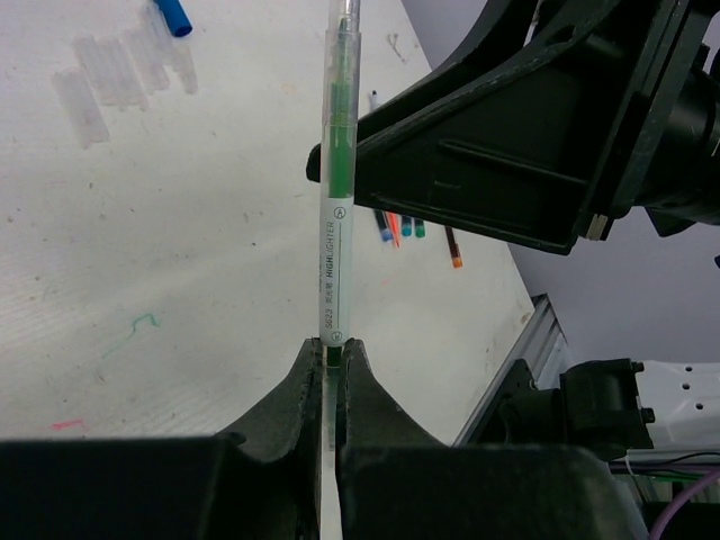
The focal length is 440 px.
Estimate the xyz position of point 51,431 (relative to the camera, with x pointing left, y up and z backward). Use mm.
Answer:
(144, -72, -198)

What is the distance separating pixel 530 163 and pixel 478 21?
7.9cm

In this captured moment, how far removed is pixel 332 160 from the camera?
0.123 metres

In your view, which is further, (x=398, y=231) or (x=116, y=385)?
(x=398, y=231)

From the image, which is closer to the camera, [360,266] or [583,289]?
[360,266]

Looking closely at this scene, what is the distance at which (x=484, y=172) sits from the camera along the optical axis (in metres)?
0.142

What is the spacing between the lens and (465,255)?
1.847ft

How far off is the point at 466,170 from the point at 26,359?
0.687 ft

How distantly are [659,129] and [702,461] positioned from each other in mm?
720

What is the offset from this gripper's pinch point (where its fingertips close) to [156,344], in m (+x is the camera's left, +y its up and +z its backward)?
(0.110, -0.016, -0.096)

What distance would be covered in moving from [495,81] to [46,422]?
23.3 centimetres

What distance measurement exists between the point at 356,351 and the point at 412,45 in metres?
0.630

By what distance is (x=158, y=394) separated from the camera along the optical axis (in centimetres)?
23.7

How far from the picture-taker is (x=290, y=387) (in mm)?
97

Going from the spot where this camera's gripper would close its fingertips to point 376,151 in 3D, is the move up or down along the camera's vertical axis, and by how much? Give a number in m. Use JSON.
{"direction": "up", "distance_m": 0.061}

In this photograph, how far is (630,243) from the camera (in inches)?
25.26

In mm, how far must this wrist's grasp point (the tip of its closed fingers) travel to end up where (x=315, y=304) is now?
199

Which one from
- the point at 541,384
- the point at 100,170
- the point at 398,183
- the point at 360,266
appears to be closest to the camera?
the point at 398,183

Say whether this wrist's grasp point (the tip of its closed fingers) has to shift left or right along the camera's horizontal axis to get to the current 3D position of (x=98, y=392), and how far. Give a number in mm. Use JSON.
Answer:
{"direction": "left", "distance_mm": 126}

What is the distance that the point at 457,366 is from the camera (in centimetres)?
47.4

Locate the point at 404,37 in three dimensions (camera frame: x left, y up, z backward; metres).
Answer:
(-0.054, 0.339, -0.627)

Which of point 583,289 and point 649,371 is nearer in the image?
point 649,371

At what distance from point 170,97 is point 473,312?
0.392 metres

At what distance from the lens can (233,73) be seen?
0.350 m

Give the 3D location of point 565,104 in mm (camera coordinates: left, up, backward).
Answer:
(-64, 55, -140)

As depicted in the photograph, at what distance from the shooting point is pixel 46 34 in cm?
24.8

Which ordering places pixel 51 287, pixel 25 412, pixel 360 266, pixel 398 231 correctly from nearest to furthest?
pixel 25 412 < pixel 51 287 < pixel 360 266 < pixel 398 231
